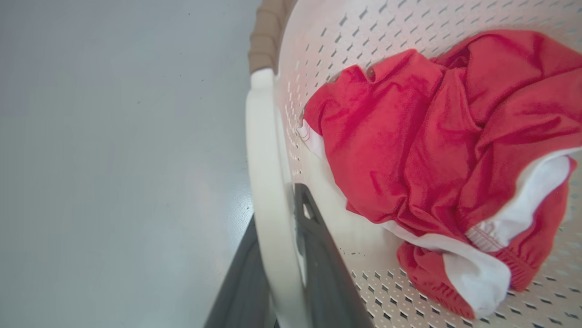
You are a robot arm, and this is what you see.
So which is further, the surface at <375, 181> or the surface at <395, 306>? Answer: My answer is the surface at <375, 181>.
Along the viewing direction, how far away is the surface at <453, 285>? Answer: About 13.3 cm from the camera.
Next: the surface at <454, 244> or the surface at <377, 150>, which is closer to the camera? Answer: I'd say the surface at <454, 244>.
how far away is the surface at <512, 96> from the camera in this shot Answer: 15.0 cm or so.
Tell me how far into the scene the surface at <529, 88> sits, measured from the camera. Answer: Depth: 14.6 cm.
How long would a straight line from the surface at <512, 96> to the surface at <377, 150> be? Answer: It's about 9.8 cm.
